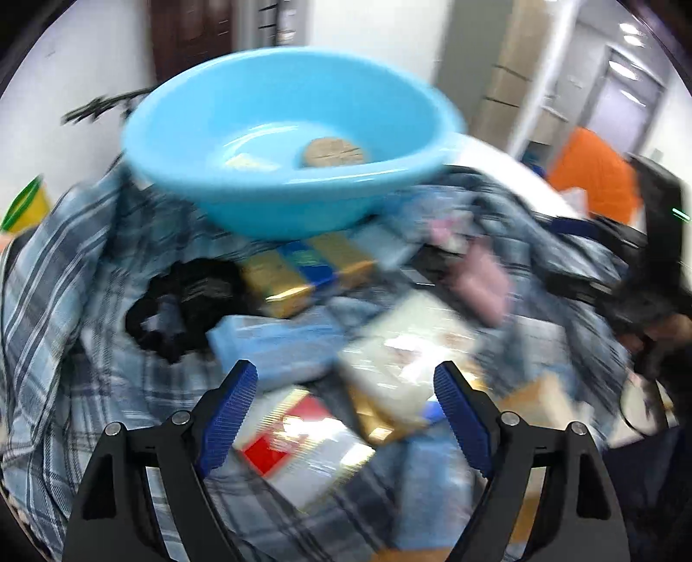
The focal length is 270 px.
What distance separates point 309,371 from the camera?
140 mm

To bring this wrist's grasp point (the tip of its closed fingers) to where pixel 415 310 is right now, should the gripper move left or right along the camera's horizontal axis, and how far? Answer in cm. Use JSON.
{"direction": "right", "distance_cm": 4.3}

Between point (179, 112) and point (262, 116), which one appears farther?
point (262, 116)

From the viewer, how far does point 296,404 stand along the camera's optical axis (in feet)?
0.465

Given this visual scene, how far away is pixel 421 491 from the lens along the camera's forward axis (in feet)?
0.387

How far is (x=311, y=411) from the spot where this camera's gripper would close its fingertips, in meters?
0.040

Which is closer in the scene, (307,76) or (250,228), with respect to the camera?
(250,228)

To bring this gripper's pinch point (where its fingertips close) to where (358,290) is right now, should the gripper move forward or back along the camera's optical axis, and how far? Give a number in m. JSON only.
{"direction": "forward", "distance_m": 0.083}

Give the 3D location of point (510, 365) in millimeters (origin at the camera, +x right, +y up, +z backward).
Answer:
(140, -63, -188)

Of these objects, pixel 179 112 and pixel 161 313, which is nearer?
pixel 161 313

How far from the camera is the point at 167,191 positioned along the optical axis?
4.57 inches

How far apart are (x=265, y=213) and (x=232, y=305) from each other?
0.067m

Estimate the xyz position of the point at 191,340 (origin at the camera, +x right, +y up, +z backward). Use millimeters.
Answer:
(-90, -29, -135)

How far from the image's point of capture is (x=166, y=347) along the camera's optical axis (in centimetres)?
12.4

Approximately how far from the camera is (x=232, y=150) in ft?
0.920

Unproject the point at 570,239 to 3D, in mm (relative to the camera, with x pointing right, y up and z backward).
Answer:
(340, 79, -288)

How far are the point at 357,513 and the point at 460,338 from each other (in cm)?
13.0

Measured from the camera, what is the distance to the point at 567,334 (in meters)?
0.208

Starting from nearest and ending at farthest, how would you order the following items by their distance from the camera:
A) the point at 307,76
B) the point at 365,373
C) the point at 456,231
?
the point at 365,373
the point at 456,231
the point at 307,76

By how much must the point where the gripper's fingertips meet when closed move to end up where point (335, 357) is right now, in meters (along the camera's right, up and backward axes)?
(-0.006, -0.003, -0.018)

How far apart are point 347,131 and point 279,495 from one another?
1.293ft

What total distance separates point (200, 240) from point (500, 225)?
30.6cm

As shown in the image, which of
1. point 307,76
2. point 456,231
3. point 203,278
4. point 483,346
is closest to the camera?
point 203,278

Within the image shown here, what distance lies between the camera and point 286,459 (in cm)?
12.2

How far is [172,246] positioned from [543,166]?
3624mm

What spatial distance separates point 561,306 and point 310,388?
0.263 meters

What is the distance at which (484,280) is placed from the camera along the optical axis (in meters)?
0.198
